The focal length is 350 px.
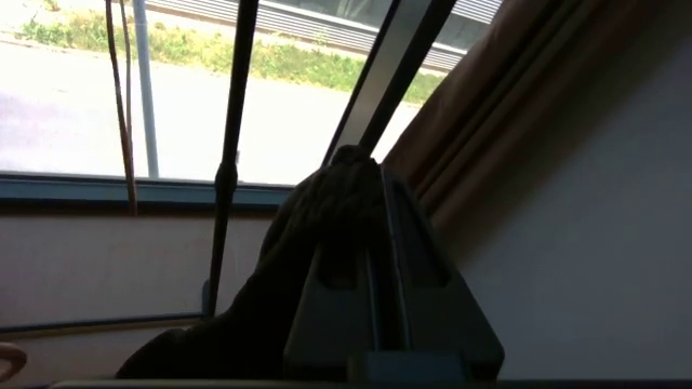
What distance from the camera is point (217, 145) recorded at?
56.83 inches

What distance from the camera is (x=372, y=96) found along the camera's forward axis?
57.2 cm
